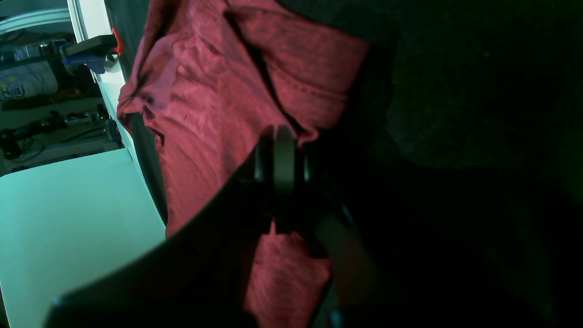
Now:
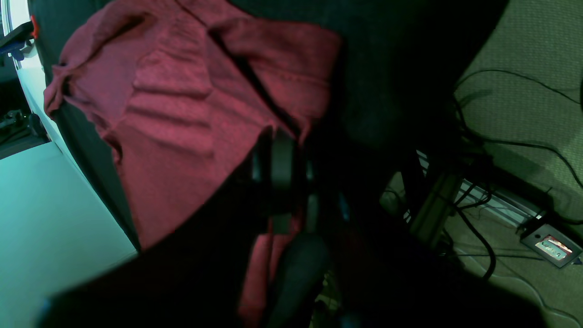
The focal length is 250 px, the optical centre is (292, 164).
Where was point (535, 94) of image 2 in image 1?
out of view
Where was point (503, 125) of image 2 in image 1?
out of view
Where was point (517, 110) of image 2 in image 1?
out of view
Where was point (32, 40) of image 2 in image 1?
[115, 55]
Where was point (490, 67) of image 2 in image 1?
out of view
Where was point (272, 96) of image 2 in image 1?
moved
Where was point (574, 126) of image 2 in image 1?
out of view
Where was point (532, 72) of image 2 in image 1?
out of view
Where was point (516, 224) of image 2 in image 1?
out of view
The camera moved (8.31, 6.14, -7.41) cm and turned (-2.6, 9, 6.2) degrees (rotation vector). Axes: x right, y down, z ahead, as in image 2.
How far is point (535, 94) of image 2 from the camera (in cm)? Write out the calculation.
Match in image 1: out of view, so can't triangulate
Depth ≈ 57.7 cm
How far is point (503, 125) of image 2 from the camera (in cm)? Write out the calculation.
Match in image 1: out of view, so can't triangulate
Depth ≈ 64.1 cm
